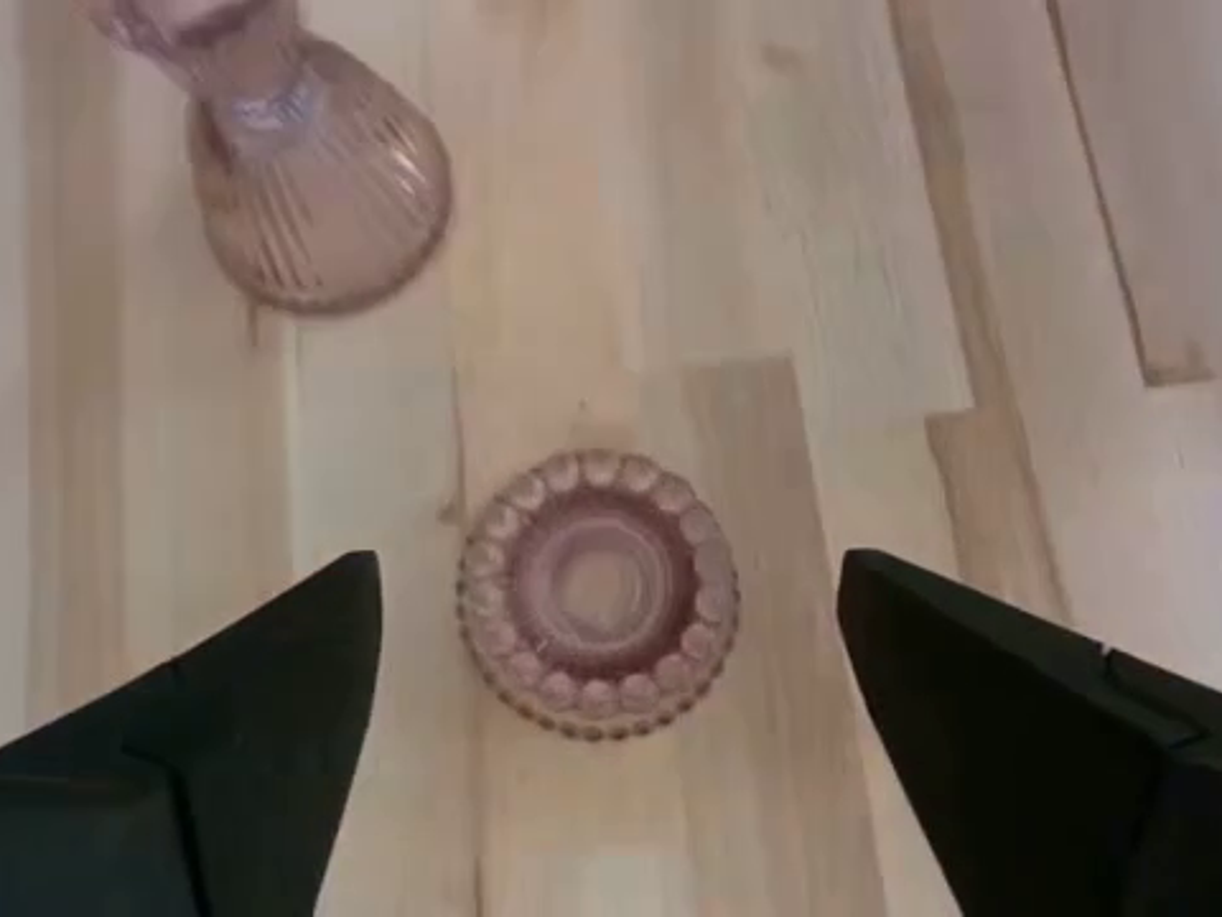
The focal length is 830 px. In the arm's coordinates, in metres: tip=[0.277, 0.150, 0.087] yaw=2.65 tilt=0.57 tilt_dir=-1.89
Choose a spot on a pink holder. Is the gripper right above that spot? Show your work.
Pink holder: pixel (596, 592)
Going straight down, the gripper lands at: (641, 605)
Gap right in the picture ≈ -0.011 m
Gap up in the picture ≈ 0.003 m
Picture right, in the arm's axes = (cos(yaw), sin(yaw)) = (cos(2.65), sin(2.65)) = (-0.882, 0.472)
Picture up, in the arm's axes = (-sin(yaw), cos(yaw)) = (-0.472, -0.882)
Move = gap right · picture right + gap up · picture up = -0.011 · (-0.882, 0.472) + 0.003 · (-0.472, -0.882) = (0.008, -0.008) m
Goal = tip + move = (0.277, 0.150) + (0.008, -0.008) = (0.285, 0.142) m
Length of the move = √(0.008² + (-0.008)²) = 0.011 m
Lined up (within 0.02 m)? 0.011 < 0.02, so yes
